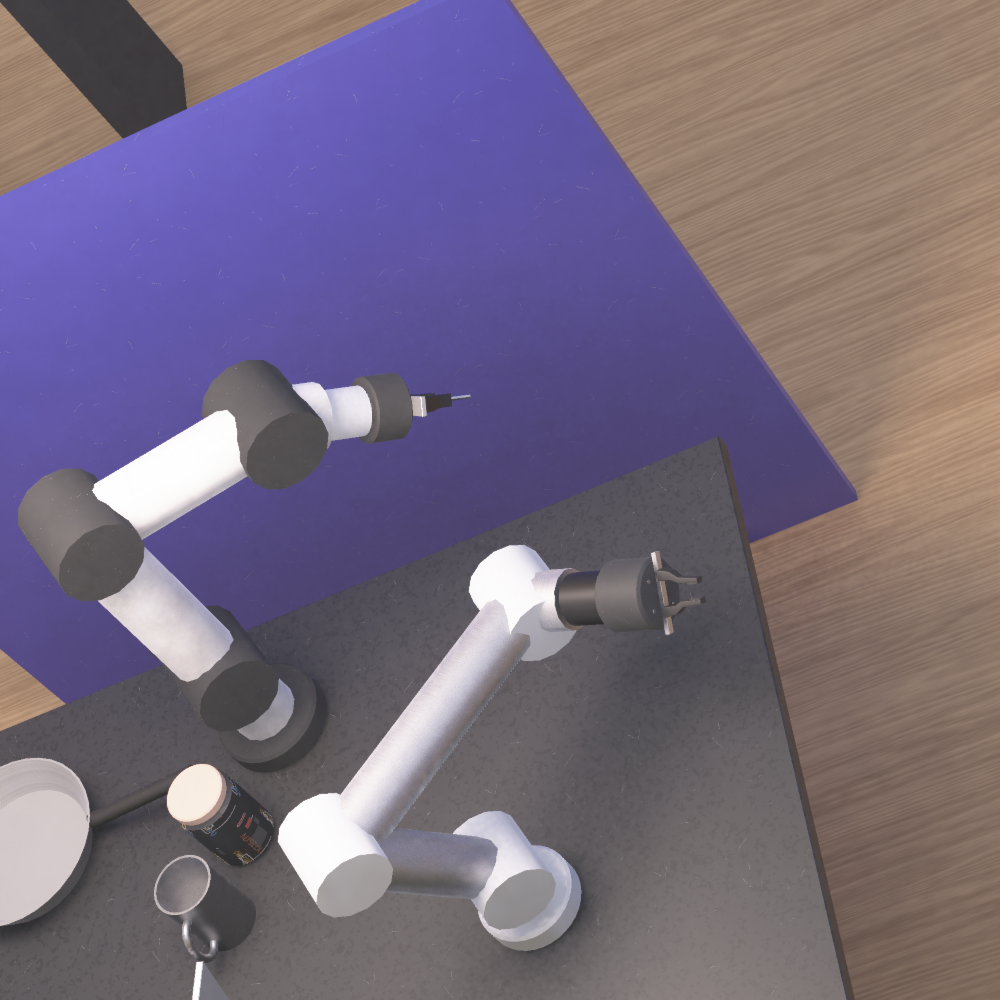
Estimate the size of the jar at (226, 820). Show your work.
True size ≈ 14.6 cm
Edge pixels: (176, 777), (262, 851)
Size in the image = √((262 - 176)² + (851 - 777)²) = 113 px
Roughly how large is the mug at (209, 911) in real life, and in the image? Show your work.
True size ≈ 13.0 cm
Edge pixels: (175, 860), (234, 947)
Size in the image = √((234 - 175)² + (947 - 860)²) = 105 px
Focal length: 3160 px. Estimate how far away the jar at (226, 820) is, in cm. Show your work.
Distance = focal length × true size / size in the image = 3160 × 14.6 / 113 = 408.3 cm
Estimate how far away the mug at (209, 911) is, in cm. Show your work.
Distance = focal length × true size / size in the image = 3160 × 13.0 / 105 = 391.2 cm
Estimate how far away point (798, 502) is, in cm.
459.7
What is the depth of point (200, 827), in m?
3.857
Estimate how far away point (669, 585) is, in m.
3.560
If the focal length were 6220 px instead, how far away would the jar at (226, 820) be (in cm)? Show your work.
Distance = focal length × true size / size in the image = 6220 × 14.6 / 113 = 803.6 cm
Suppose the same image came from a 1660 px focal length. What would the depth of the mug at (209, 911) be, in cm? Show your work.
Distance = focal length × true size / size in the image = 1660 × 13.0 / 105 = 205.5 cm
